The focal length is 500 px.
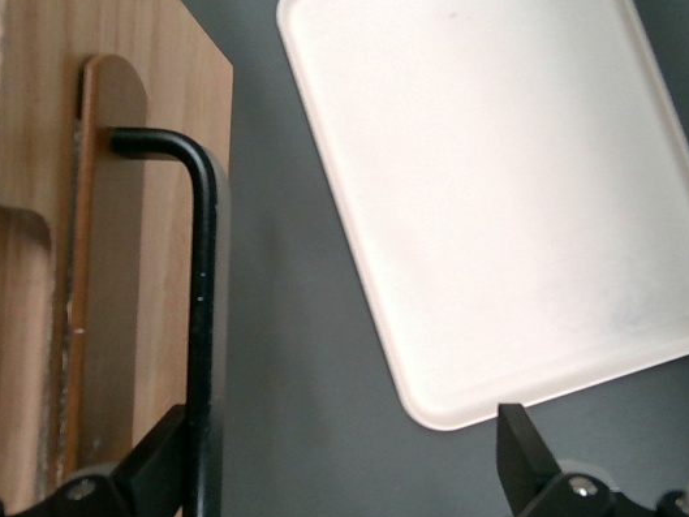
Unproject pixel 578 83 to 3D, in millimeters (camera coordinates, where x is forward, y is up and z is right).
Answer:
(374, 136, 183)

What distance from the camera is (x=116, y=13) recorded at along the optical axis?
0.162 metres

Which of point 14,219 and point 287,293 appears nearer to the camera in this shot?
point 14,219

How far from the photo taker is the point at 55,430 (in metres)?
0.130

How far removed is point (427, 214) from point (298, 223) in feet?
0.335

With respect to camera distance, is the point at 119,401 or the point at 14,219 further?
the point at 119,401

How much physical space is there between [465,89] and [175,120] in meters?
0.256

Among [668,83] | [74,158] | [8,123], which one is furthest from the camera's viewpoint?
[668,83]

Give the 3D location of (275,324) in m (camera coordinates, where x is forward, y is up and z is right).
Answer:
(0.403, -0.052, -0.054)

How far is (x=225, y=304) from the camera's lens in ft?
0.481

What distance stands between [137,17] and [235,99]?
240mm

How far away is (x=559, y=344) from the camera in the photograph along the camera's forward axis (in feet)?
1.227

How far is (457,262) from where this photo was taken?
15.14 inches

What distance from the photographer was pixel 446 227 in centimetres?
38.6

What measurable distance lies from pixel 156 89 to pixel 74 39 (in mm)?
47

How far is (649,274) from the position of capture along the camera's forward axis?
1.201 ft

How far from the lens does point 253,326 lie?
15.98 inches
